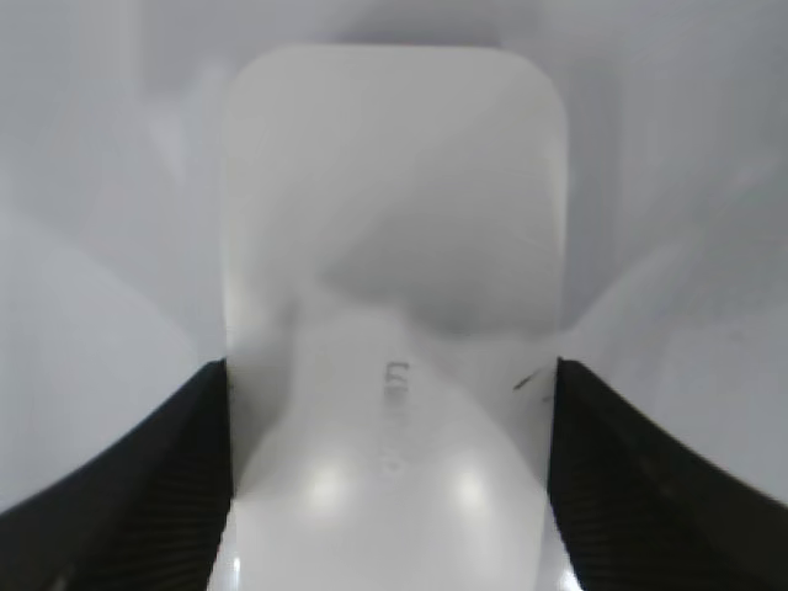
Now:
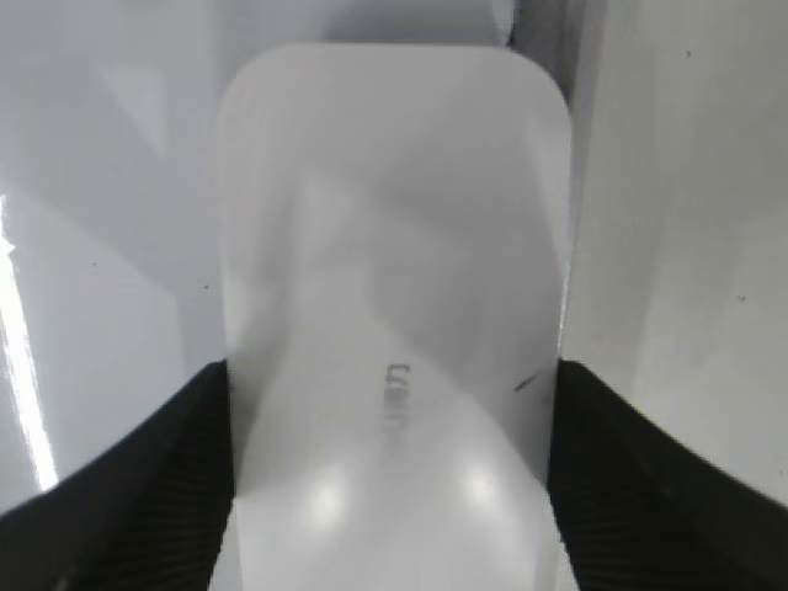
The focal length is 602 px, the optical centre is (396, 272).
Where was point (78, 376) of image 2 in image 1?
out of view
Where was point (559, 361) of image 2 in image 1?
on the gripper
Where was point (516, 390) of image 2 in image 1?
moved
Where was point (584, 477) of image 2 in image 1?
on the gripper
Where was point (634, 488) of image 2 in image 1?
on the gripper
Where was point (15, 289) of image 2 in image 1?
out of view
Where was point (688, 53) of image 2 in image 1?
out of view
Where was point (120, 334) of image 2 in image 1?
out of view
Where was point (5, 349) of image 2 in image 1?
out of view
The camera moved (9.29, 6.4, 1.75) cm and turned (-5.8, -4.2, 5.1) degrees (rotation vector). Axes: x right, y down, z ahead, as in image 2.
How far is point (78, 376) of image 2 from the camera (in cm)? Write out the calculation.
Same point in image 1: out of view, so can't triangulate
Estimated depth ≈ 15.0 cm
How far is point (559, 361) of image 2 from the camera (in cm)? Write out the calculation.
Same point in image 1: it moves with the camera, so can't triangulate
Estimated depth ≈ 11.4 cm
